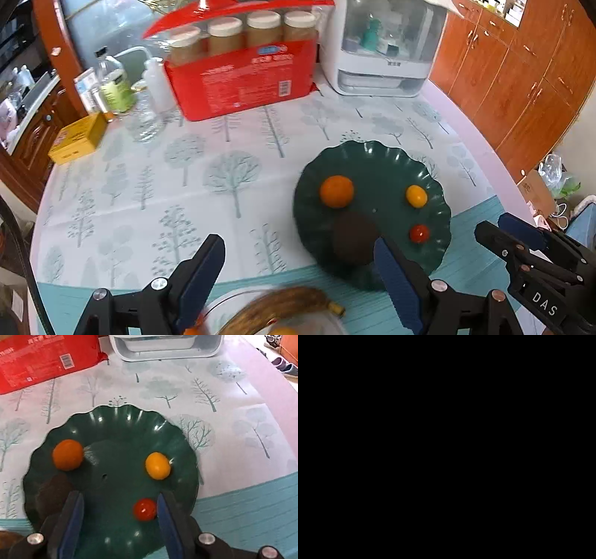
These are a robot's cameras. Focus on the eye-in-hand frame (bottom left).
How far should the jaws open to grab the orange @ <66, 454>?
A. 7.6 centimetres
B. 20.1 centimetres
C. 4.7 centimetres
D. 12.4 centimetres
C. 4.7 centimetres
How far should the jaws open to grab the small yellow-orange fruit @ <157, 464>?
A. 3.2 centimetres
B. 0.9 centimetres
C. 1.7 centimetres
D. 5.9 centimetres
A. 3.2 centimetres
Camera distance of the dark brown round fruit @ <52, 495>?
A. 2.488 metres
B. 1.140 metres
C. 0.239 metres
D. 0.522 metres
C. 0.239 metres
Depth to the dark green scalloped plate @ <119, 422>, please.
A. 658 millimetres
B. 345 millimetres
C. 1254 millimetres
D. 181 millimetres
B. 345 millimetres
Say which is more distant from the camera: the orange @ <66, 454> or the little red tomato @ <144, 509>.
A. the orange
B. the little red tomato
A. the orange
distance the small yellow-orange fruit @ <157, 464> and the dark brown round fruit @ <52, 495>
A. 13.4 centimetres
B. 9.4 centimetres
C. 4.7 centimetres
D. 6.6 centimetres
A. 13.4 centimetres
